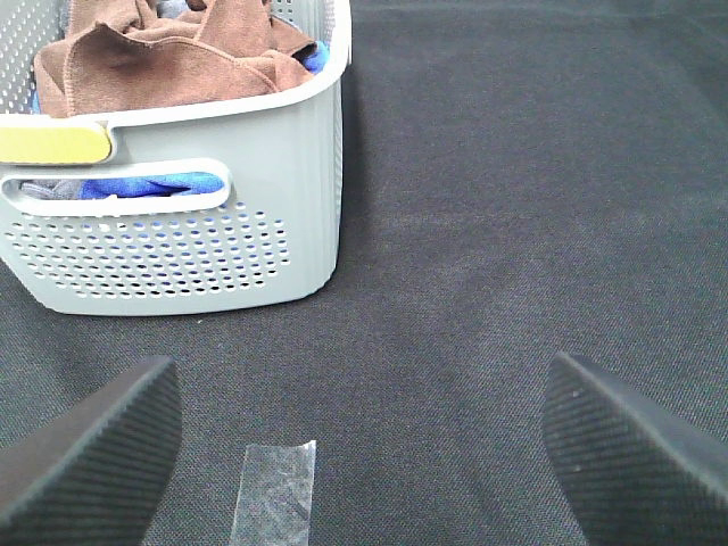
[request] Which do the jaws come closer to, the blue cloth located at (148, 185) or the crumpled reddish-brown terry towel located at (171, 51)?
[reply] the blue cloth
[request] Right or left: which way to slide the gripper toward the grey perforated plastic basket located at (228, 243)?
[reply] left
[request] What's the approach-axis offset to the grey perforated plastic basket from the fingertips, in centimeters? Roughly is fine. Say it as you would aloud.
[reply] twenty-four centimetres
